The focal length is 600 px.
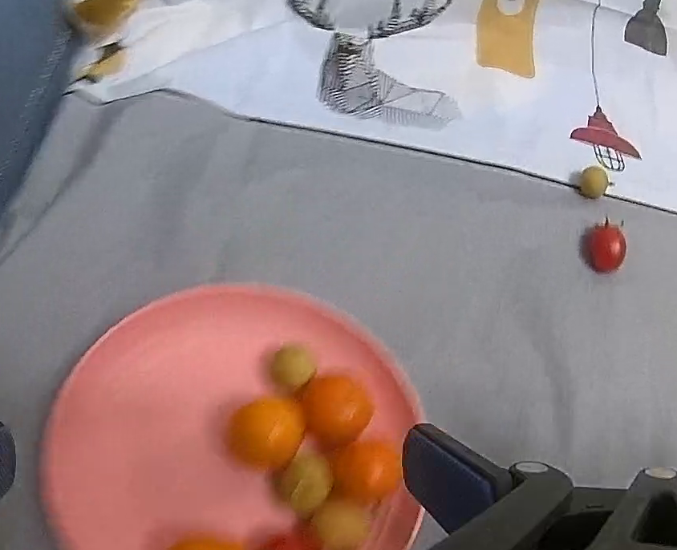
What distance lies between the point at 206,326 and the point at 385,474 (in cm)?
13.3

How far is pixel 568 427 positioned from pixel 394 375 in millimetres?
129

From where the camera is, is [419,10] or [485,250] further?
[419,10]

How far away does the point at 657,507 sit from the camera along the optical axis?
8.7 centimetres

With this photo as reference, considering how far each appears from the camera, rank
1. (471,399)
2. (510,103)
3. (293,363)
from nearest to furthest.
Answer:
(293,363) → (471,399) → (510,103)

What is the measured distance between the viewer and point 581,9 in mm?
545

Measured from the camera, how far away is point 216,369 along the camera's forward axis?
1.088 feet

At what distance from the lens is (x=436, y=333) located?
1.263 feet

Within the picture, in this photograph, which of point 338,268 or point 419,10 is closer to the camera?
point 338,268

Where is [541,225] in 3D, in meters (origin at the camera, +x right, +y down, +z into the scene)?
(0.162, -0.038, 0.453)

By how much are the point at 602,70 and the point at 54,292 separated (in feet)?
1.820

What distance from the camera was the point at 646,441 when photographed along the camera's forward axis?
1.184 feet

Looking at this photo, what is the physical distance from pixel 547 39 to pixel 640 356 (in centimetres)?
33.2

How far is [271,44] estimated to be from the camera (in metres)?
0.513

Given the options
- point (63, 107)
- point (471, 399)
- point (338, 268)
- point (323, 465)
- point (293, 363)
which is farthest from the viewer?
point (63, 107)

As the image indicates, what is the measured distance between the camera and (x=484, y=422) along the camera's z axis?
0.352 metres

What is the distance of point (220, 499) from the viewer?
0.960 ft

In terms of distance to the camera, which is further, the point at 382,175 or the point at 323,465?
the point at 382,175

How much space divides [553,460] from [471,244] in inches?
6.52

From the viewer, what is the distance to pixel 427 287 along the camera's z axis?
0.404 meters

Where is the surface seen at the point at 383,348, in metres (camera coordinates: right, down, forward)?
(0.028, 0.045, 0.372)

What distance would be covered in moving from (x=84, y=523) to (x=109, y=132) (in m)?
0.287

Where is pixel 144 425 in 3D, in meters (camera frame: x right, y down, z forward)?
(-0.103, 0.082, 0.304)
